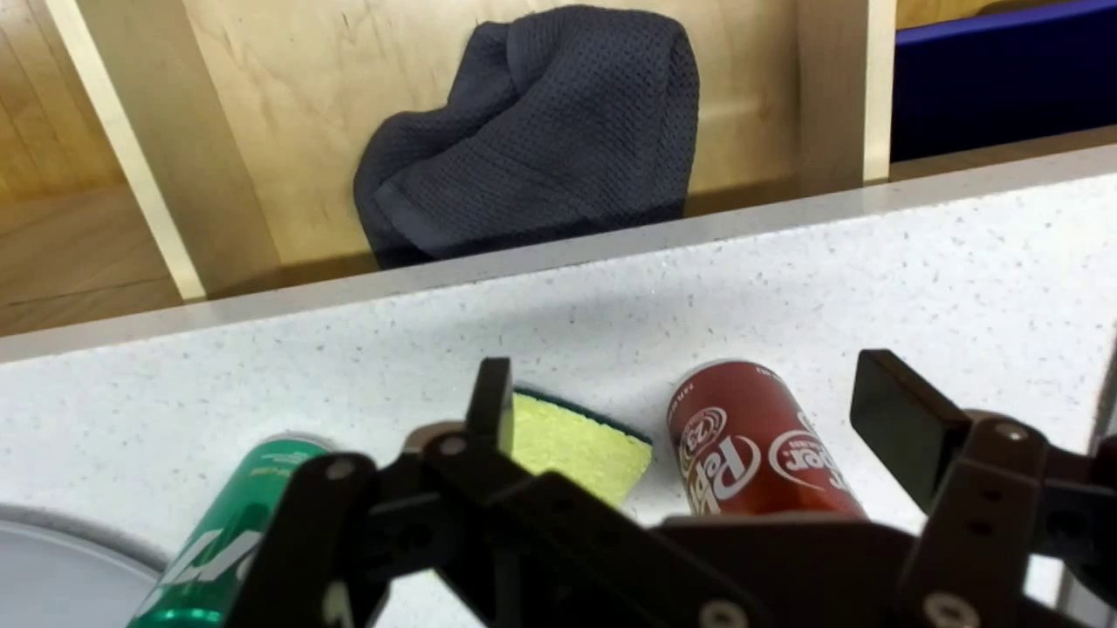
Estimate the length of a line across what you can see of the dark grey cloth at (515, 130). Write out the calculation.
Real size ≈ 19.8 cm
Opposite edges: (361, 157), (697, 99)
Apparent size = √((697 − 361)² + (157 − 99)²) = 341 px
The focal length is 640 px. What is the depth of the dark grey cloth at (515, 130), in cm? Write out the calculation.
Depth = focal length × real size ÷ apparent size = 640 × 19.8 ÷ 341 = 37.2 cm
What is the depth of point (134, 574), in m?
0.32
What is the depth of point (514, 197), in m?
0.36
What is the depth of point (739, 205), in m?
0.41
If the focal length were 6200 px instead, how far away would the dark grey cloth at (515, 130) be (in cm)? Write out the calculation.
Depth = focal length × real size ÷ apparent size = 6200 × 19.8 ÷ 341 = 360.0 cm
